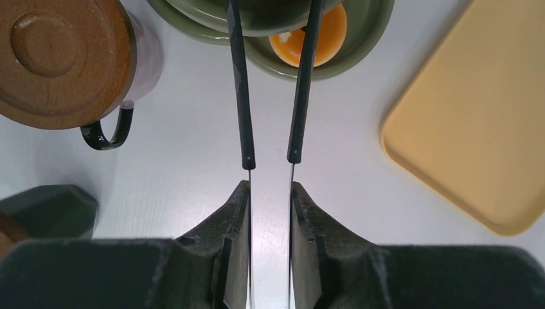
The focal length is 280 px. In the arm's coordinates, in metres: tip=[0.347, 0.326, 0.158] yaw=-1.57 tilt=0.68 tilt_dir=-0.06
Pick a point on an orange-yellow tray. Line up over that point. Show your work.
Orange-yellow tray: pixel (462, 132)
Spot straight below the gripper: (265, 141)
Error right in the picture ~ 0.216 m
Error up in the picture ~ 0.008 m
Picture right, in the arm's axes = (cos(yaw), sin(yaw)) = (cos(-1.57), sin(-1.57)) = (0.001, -1.000)
Picture up, in the arm's axes = (-sin(yaw), cos(yaw)) = (1.000, 0.001)
Move = error right * picture right + error up * picture up = 0.216 * (0.001, -1.000) + 0.008 * (1.000, 0.001) = (0.008, -0.216) m
New position = tip + move = (0.347, 0.326) + (0.008, -0.216) = (0.355, 0.110) m
Length of the move = sqrt(0.008**2 + (-0.216)**2) = 0.216 m
Lined up before moving (within 0.02 m)? 0.216 >= 0.02, so no
